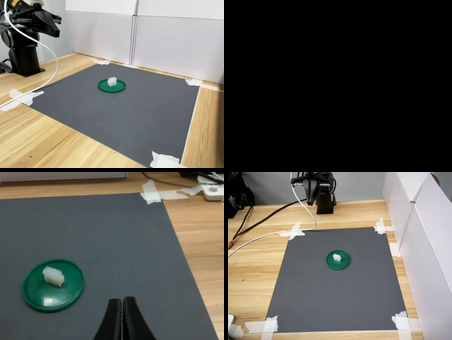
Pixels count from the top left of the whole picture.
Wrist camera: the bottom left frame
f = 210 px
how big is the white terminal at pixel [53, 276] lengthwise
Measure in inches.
about 1.3 in
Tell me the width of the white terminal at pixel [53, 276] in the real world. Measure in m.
about 0.022 m
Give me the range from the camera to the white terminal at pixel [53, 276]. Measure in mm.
about 295 mm
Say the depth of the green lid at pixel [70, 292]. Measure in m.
about 0.295 m
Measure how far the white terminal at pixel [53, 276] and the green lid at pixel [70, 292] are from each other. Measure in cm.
about 3.2 cm
